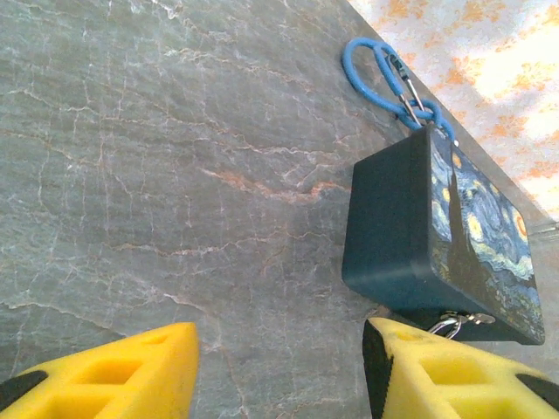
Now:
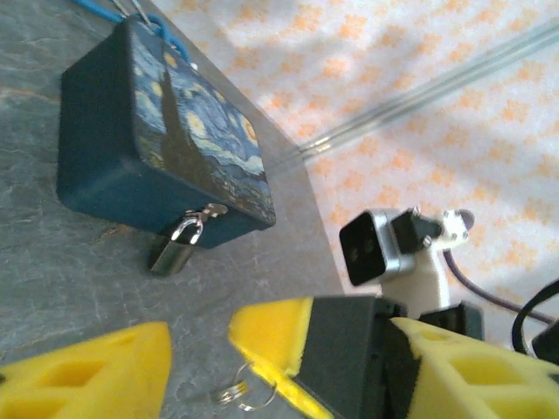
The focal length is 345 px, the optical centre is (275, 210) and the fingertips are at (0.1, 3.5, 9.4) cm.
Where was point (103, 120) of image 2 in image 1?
[394, 220]
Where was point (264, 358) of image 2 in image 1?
out of view
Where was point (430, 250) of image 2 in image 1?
out of view
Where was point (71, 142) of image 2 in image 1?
[357, 230]
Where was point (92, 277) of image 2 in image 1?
[355, 353]
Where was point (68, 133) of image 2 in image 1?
[355, 220]
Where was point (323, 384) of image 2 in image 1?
out of view
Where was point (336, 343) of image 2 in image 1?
out of view
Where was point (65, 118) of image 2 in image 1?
[354, 205]
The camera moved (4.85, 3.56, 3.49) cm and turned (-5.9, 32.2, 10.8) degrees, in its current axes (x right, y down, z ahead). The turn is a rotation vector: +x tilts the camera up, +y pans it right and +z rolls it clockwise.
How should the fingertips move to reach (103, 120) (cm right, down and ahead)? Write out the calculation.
Match in image 1: (394, 220)
Lens distortion: small
Without the rotation = (394, 220) rotated by (5.9, -32.2, -10.8) degrees = (192, 180)
Parallax in x = 192 - 103 = 89 px
Pixels from centre = 192 - 275 = -83 px
Depth = (focal length * move right - pixels from centre * move ahead) / parallax = (345 * 4.85 - (-83) * 3.49) / 89 = (1673.25 - (-289.67)) / 89 = 1962.92 / 89 = 22.1 cm
Right of the camera = (x - centre x) * depth / focal length = (103 - 275) * 22.1 / 345 = -11.0 cm
Down from the camera = (y - centre y) * depth / focal length = (120 - 210) * 22.1 / 345 = -5.8 cm
Offset = (right, down, depth) - fingertips = (-11.0, -5.8, 22.1) - (0.1, 3.5, 9.4) = (-11.1, -9.3, 12.7) cm
If I closed now, would that point be between the fingertips? no
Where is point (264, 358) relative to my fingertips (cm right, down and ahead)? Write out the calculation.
Match in image 1: out of view, so can't triangulate
Depth: about 14.5 cm
Right of the camera = (x - centre x) * depth / focal length = (264 - 275) * 14.5 / 345 = -0.5 cm
Down from the camera = (y - centre y) * depth / focal length = (358 - 210) * 14.5 / 345 = 6.2 cm
Offset = (right, down, depth) - fingertips = (-0.5, 6.2, 14.5) - (0.1, 3.5, 9.4) = (-0.6, 2.7, 5.1) cm
If I closed now, would that point be between the fingertips? no
